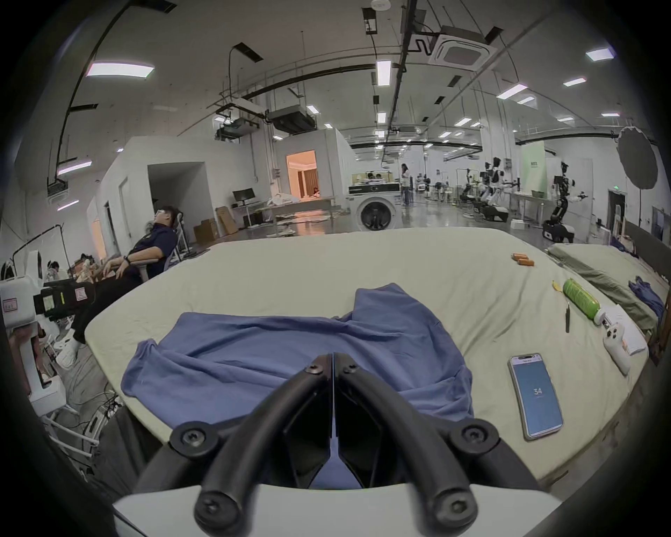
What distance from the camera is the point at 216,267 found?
32.57 inches

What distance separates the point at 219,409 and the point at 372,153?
893.3 centimetres

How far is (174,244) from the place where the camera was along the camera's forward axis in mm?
1350

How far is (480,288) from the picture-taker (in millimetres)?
435

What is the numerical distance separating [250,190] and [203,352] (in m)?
6.741

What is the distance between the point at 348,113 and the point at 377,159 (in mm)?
2525

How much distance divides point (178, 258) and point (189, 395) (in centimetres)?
440.0

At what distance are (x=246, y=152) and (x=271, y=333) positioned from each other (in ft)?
25.405

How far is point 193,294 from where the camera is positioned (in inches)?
23.20

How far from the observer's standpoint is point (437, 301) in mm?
424

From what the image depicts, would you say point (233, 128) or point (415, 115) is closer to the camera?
point (233, 128)

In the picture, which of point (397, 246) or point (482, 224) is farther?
point (482, 224)

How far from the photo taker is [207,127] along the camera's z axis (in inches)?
185.02

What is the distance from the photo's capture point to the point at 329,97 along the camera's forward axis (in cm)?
642.5

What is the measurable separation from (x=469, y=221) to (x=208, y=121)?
27.719 feet

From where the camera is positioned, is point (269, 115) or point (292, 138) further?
point (292, 138)

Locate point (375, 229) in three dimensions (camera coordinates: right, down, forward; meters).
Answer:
(0.483, -0.478, 2.331)

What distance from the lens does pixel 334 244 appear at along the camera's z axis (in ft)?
3.091

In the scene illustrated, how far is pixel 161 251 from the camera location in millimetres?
1157

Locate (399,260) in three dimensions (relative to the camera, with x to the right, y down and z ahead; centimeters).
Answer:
(22.6, -2.9, 67.5)

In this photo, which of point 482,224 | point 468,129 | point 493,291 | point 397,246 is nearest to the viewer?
point 493,291

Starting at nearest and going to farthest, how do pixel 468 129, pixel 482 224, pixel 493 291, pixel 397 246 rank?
pixel 493 291 < pixel 397 246 < pixel 482 224 < pixel 468 129

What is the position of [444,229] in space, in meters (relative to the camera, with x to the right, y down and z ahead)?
(0.606, -0.218, 0.992)
